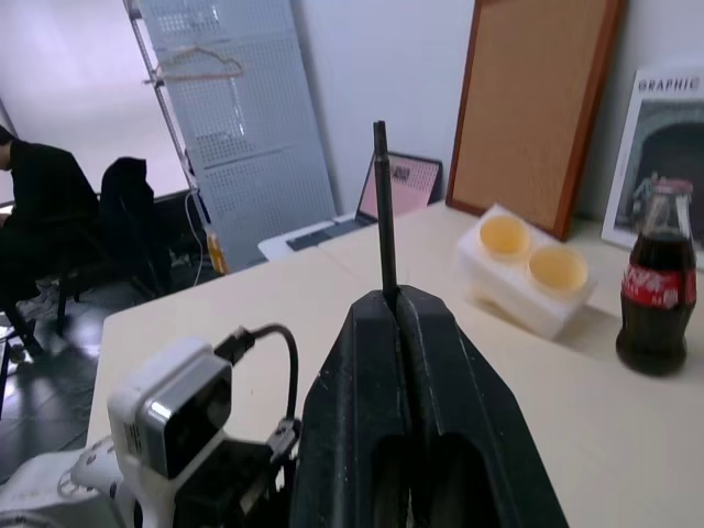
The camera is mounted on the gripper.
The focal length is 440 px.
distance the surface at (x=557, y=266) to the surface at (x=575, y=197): 10 in
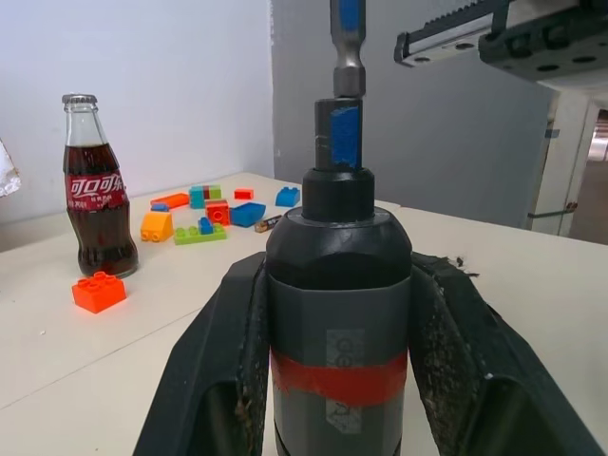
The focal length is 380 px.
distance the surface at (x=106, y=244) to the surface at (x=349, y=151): 15 in
